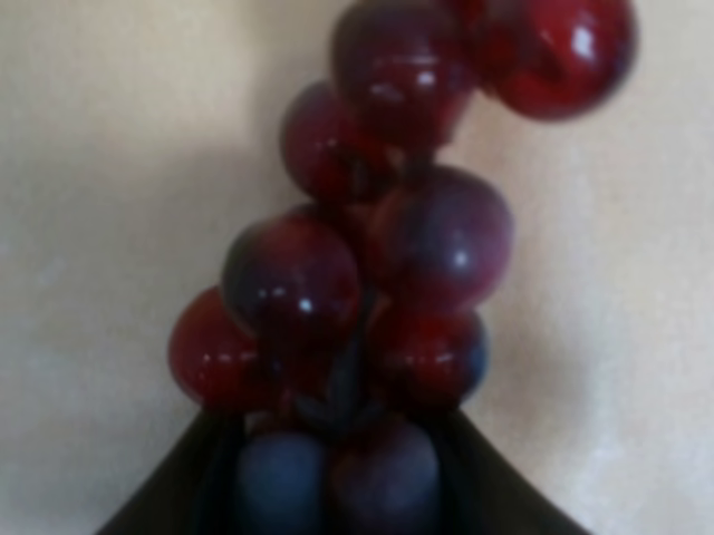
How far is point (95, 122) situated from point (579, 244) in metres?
0.083

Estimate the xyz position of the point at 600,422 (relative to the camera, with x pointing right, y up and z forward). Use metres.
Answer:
(0.044, -0.026, 0.127)

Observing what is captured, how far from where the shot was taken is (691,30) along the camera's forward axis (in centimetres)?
11.2

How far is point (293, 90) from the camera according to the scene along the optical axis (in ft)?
0.367

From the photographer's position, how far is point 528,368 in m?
0.125

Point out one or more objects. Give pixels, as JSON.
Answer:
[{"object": "grapes", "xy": [380, 256]}]

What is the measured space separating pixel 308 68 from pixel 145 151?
0.097 feet

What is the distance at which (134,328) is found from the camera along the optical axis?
0.118 m

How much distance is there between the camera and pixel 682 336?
0.123m

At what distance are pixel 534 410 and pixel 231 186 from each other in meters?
0.068

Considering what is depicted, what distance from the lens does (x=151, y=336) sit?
0.391ft

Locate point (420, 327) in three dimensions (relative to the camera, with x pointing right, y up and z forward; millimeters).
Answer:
(9, -7, 104)

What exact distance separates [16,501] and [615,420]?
0.358ft

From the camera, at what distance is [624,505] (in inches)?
5.14

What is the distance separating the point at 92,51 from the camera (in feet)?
0.354
